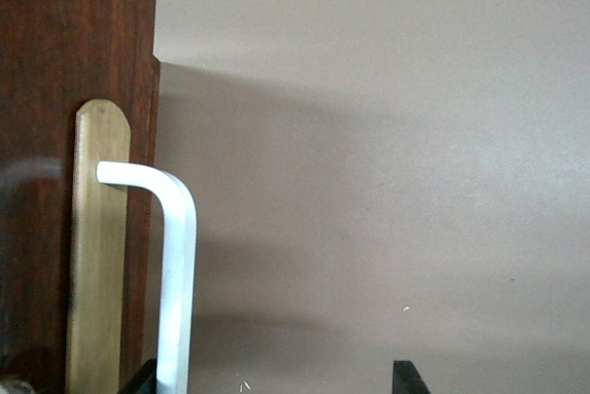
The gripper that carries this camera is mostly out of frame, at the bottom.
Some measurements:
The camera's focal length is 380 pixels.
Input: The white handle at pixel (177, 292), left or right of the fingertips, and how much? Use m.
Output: left 0.033 m
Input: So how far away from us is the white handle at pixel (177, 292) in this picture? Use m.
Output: 0.129 m
